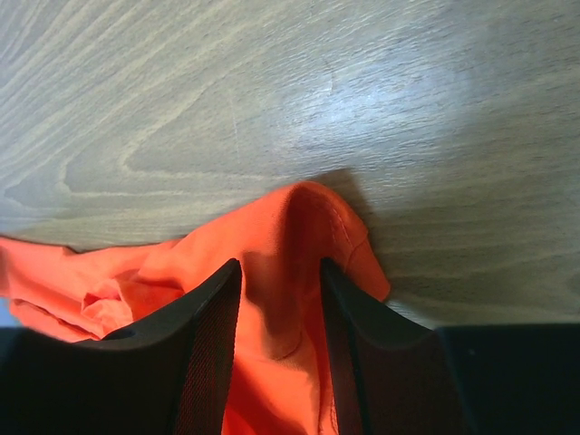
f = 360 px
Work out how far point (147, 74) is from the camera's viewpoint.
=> 18.0 cm
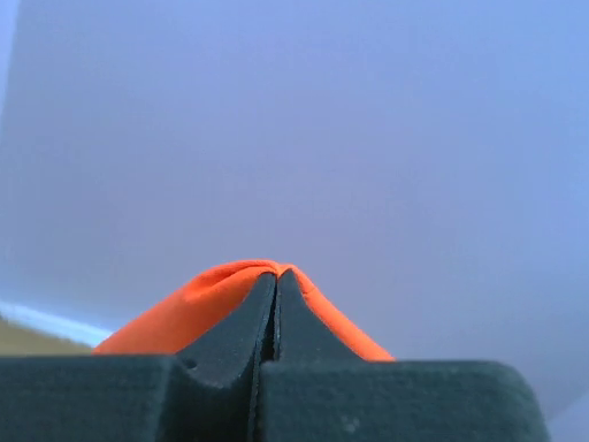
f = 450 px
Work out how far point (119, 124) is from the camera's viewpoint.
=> 61.3 cm
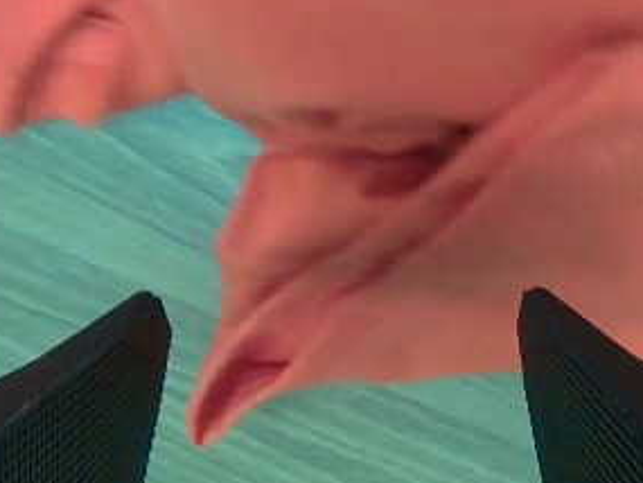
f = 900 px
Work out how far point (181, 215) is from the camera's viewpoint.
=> 22.7 cm
